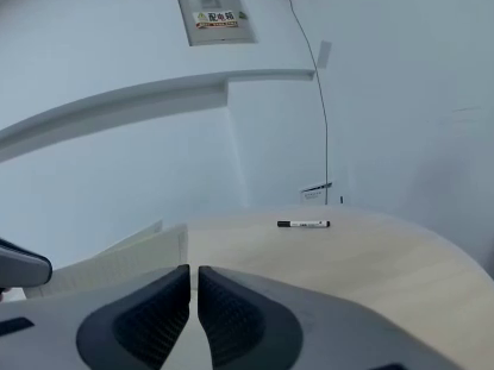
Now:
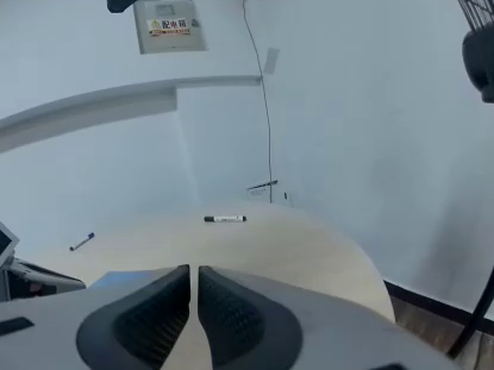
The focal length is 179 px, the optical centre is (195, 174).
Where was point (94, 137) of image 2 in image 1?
[141, 133]
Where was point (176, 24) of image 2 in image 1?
[223, 16]
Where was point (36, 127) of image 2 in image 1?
[79, 123]
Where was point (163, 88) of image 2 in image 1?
[213, 82]
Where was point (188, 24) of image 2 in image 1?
[236, 16]
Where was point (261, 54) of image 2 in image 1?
[313, 47]
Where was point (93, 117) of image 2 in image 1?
[140, 112]
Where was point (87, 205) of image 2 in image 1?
[132, 204]
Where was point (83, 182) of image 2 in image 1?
[129, 180]
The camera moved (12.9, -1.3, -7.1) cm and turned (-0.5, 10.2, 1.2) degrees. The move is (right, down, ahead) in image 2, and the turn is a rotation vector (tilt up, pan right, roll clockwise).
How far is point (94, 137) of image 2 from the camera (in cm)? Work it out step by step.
Match in image 1: (141, 133)
Lens distortion: too large to triangulate
Depth ≈ 106.3 cm
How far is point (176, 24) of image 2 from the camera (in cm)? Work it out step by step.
Match in image 1: (223, 16)
Lens distortion: too large to triangulate
Depth ≈ 110.7 cm
